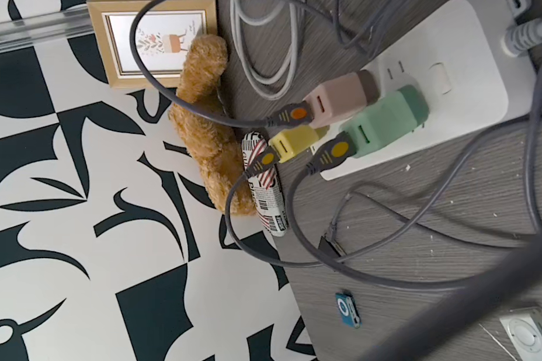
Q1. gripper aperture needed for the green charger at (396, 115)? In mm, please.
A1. ~26 millimeters

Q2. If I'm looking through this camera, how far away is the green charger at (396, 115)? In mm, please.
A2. ~255 millimeters

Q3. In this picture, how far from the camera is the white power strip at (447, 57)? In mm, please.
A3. ~240 millimeters

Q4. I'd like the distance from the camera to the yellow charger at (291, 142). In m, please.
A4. ~0.367 meters

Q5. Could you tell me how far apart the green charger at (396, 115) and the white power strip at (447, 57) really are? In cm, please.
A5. ~4.3 centimeters

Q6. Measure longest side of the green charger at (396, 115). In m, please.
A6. ~0.054 meters

